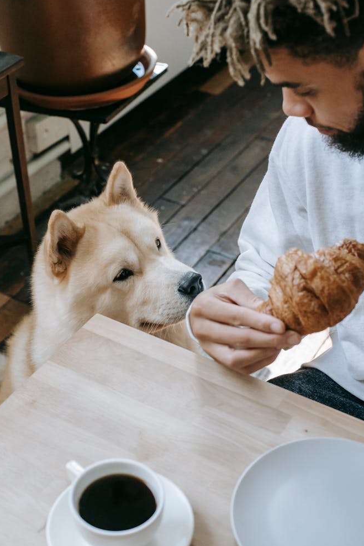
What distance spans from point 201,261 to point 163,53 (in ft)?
4.06

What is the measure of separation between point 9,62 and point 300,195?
0.96m

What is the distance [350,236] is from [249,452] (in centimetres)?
45

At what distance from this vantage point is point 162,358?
0.96 m

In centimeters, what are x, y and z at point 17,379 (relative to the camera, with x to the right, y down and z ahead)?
(-40, 26, 156)

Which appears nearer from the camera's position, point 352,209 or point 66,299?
point 352,209

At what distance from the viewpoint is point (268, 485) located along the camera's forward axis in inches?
30.8

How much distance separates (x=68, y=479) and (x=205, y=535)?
0.60ft

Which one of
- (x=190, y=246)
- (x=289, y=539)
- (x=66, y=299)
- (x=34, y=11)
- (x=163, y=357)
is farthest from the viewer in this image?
(x=190, y=246)

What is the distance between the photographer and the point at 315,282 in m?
0.86

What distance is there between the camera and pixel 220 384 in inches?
36.3

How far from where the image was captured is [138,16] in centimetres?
207

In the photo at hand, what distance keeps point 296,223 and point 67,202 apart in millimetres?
1524

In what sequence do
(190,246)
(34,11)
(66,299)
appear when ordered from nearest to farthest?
(66,299) → (34,11) → (190,246)

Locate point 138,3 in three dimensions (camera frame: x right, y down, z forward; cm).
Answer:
(-14, -85, 205)

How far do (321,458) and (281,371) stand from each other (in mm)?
1052

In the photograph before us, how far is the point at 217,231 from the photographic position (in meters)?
2.55

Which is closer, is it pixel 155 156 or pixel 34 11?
pixel 34 11

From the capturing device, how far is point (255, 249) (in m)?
1.27

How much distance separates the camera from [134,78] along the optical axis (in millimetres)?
2164

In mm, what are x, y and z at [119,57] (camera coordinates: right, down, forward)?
(-199, -678, 2053)

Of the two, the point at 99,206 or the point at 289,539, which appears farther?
the point at 99,206

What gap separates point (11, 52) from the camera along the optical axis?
202 cm
